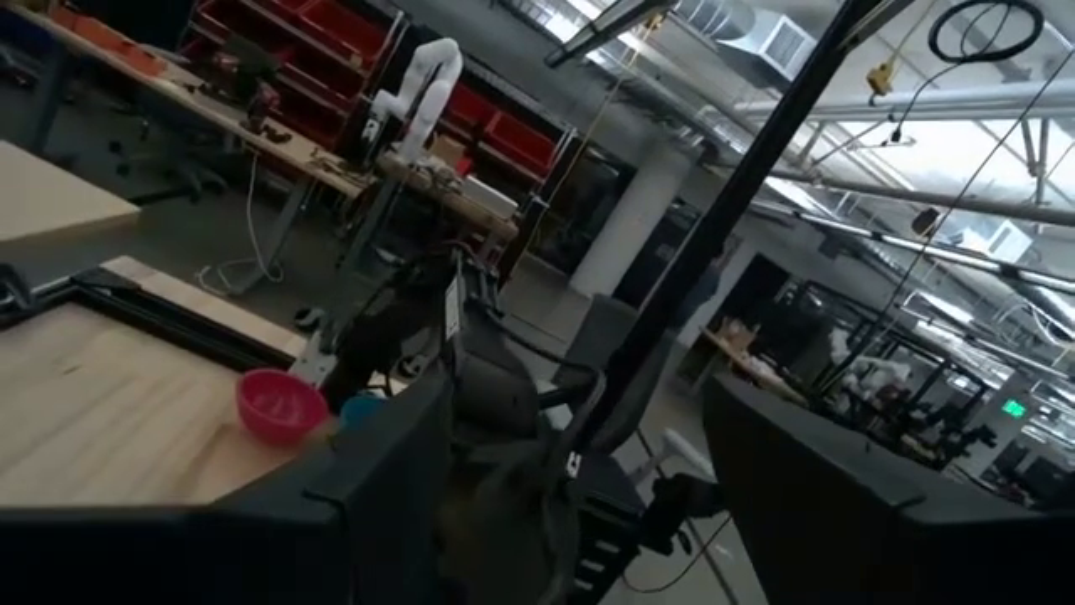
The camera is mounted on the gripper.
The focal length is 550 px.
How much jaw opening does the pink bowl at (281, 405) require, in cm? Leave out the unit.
10.8
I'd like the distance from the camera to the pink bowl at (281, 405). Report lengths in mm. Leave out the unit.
717
